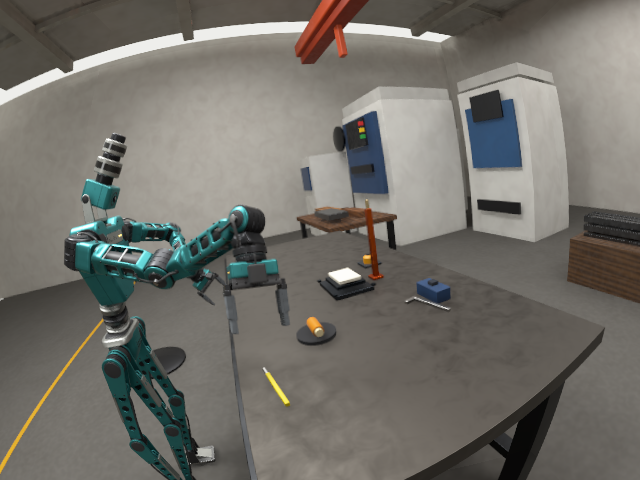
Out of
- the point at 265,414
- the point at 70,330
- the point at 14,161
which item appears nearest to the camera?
the point at 265,414

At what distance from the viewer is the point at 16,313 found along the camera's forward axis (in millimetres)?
3973

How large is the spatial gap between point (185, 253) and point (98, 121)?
307.32 inches

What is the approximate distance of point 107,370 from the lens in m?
0.799

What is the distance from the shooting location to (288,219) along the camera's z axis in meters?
7.696

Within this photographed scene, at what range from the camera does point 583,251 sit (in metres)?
2.202

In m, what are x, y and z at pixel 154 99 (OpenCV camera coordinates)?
(-3.993, -3.390, 6.177)

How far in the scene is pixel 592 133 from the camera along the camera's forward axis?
462.0 centimetres

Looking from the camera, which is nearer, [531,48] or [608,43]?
[608,43]

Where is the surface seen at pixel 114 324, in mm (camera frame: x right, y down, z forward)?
(-737, 303, 909)

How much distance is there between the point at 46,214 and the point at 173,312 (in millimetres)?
5792

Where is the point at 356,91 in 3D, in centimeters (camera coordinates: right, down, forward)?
(99.3, -404.1, 770.0)

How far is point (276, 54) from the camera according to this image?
6.892 metres

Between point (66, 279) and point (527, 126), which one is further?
point (66, 279)

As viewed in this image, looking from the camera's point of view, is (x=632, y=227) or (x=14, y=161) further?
(x=14, y=161)

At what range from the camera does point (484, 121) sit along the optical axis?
410.1cm

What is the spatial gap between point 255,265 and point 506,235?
15.922ft

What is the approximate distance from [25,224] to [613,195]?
46.230ft

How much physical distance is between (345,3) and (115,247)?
4531 millimetres

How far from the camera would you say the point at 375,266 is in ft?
4.104

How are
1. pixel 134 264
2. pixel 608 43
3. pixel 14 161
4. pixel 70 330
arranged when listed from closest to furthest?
pixel 134 264 → pixel 70 330 → pixel 608 43 → pixel 14 161

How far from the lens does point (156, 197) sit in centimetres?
660.0

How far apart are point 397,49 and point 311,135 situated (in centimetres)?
400.2
